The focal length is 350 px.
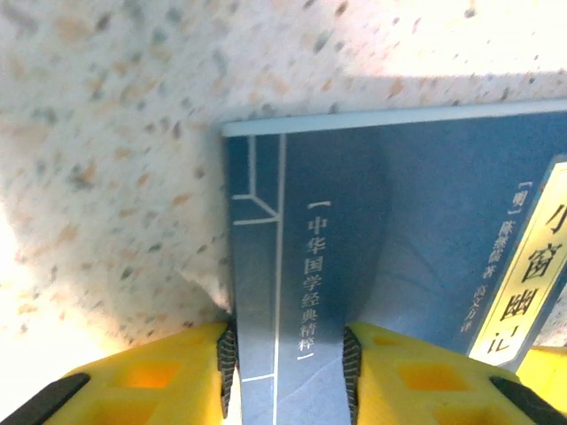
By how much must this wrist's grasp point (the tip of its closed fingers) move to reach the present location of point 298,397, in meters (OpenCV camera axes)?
(0.003, 0.021, 0.009)

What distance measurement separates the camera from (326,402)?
10.8 centimetres

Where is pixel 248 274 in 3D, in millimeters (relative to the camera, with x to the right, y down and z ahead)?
(-8, 14, 77)

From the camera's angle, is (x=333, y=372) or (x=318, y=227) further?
(x=333, y=372)

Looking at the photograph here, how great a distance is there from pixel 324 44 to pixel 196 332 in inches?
2.70

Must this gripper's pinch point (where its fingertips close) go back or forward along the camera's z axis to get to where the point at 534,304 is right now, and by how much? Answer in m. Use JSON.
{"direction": "forward", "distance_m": 0.032}

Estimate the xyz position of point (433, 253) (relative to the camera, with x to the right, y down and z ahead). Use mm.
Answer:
(40, 11, 91)

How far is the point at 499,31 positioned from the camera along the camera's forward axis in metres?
0.08

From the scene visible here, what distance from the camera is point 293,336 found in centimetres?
8.9

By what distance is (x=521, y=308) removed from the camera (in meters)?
0.12

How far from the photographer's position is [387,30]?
6.9cm

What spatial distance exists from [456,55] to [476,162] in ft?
0.08

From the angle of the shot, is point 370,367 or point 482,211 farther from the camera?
point 482,211

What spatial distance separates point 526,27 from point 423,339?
9.1 cm

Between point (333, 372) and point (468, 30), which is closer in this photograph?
point (468, 30)

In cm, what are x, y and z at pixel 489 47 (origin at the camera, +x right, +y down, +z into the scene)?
(4.9, -3.9, 8.1)

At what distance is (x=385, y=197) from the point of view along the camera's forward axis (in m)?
0.08

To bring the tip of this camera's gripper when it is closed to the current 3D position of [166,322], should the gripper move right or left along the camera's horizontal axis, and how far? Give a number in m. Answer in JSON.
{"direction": "left", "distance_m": 0.029}

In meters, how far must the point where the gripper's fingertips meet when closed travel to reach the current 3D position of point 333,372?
0.02

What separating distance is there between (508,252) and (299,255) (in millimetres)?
69

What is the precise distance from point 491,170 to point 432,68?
0.095 feet

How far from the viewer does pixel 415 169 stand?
0.08 metres

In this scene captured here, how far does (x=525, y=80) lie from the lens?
0.09 m

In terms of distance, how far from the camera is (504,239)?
99 mm

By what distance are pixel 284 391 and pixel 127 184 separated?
0.239ft
